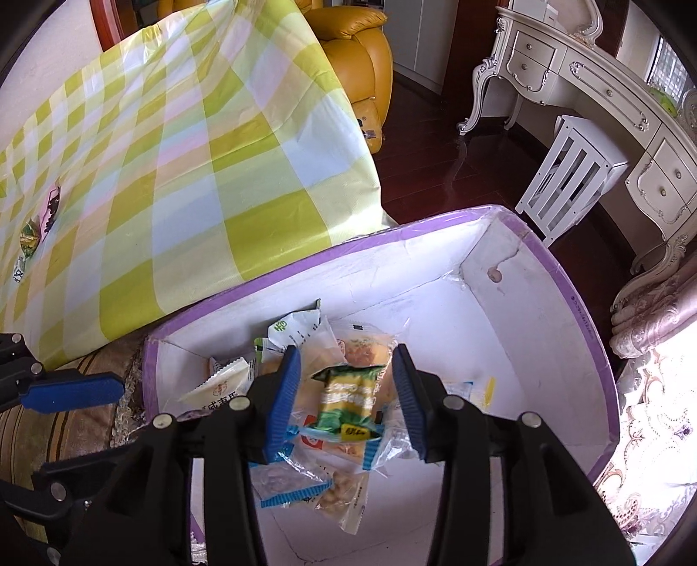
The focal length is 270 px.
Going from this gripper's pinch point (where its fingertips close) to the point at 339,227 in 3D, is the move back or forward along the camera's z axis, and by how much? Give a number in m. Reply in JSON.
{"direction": "forward", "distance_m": 0.026}

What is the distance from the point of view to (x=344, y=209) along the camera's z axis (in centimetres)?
15.8

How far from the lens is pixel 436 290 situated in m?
0.285

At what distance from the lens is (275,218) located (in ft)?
0.509

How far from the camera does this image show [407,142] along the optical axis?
3.798 ft

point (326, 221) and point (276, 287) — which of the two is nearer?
point (326, 221)

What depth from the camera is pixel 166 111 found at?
0.237 meters

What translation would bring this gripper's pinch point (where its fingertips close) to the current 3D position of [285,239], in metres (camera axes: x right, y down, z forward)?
(-0.037, -0.064, 0.021)

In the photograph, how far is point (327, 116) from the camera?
0.530 feet

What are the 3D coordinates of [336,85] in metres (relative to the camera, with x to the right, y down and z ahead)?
(-0.008, -0.147, 0.156)

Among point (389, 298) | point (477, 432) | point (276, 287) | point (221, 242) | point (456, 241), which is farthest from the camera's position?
point (389, 298)

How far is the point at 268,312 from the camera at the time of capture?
0.205m

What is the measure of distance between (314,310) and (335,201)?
96mm

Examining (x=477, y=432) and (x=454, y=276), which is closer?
(x=477, y=432)

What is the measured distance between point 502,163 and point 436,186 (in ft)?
1.645

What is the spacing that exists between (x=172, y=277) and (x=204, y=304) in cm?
2.7

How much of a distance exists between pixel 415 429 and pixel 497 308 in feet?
0.739

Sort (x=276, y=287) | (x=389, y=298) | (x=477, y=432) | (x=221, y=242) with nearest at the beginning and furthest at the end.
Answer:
(x=477, y=432)
(x=221, y=242)
(x=276, y=287)
(x=389, y=298)

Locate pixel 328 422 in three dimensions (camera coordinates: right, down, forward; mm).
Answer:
(-14, 95, 172)

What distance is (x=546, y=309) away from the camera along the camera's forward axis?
0.623ft

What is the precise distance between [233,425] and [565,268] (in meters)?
1.227

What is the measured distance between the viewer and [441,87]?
1.352 metres

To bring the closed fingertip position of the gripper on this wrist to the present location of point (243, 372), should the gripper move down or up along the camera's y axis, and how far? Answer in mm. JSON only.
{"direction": "down", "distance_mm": 27}

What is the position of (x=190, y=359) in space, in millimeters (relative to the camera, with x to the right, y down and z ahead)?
(-135, 63, 196)

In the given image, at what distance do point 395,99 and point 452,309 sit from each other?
1659 mm

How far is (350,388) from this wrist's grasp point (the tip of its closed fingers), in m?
0.062

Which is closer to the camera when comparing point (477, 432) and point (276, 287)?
point (477, 432)
